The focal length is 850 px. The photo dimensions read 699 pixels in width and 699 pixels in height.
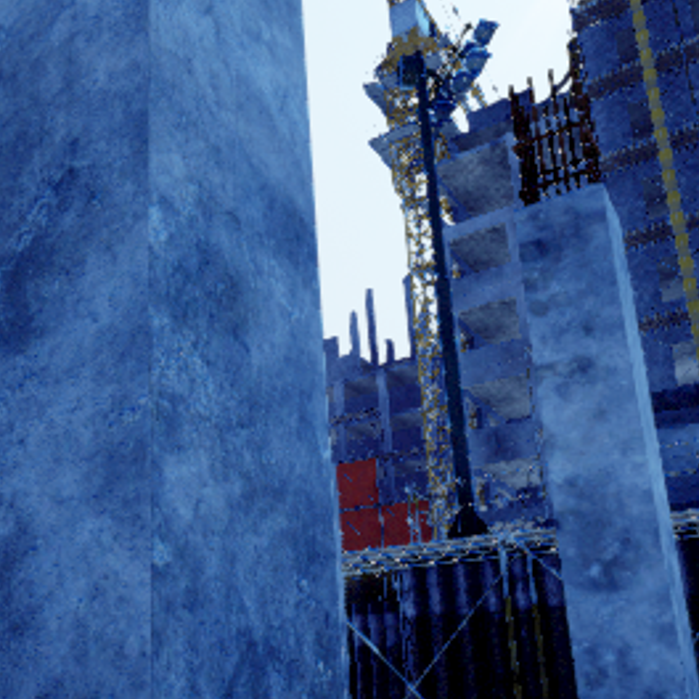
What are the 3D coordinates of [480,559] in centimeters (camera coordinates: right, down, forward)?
(225, 383, 1559)

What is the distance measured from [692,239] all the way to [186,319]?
42270 mm

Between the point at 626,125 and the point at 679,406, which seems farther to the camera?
the point at 626,125

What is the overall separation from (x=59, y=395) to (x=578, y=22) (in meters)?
48.5

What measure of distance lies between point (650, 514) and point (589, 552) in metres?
0.43

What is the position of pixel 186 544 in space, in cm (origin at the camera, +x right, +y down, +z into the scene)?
(-26, 31, 129)

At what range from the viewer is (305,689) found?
1498 millimetres

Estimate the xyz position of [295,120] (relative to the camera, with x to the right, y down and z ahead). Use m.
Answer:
(-0.14, -0.52, 2.06)

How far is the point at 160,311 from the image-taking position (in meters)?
1.38

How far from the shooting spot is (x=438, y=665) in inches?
608

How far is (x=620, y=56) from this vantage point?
1914 inches

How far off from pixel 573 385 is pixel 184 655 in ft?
17.4

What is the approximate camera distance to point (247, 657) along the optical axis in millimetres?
1357

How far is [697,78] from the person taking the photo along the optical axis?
43.3 meters

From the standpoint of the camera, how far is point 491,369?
141ft

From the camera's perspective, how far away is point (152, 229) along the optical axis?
1418 mm

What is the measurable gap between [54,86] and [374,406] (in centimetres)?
7609

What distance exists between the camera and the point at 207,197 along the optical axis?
1.61 metres

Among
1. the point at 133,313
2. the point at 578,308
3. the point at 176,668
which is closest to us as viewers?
the point at 176,668

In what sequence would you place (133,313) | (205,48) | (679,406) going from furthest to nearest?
(679,406)
(205,48)
(133,313)

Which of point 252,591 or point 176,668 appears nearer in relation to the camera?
point 176,668

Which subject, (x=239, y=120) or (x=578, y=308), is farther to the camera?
(x=578, y=308)

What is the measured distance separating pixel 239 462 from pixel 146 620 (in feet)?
1.27
